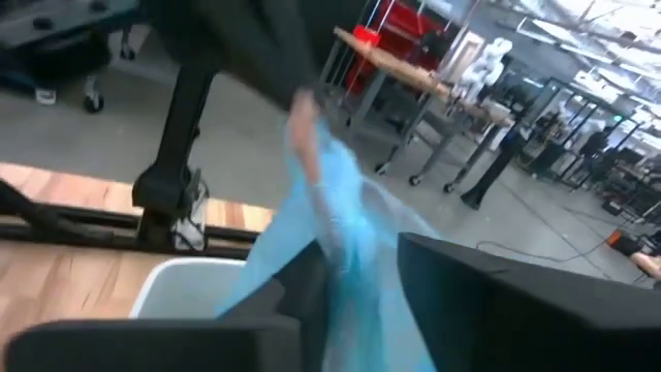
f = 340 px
Prompt: Robot, how far are your fingertips from the bag at column 375, row 342 (cm)?
Response: 3 cm

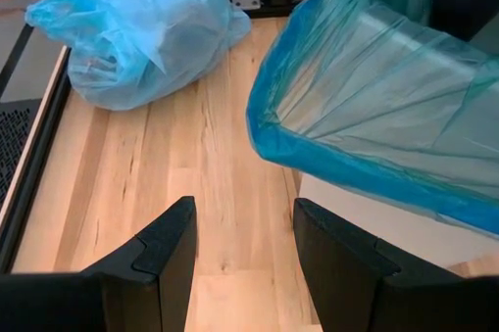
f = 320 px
Prompt: Robot, how far are your fingertips from the light-blue bag at column 148, row 29 (cm)?
Response: 38 cm

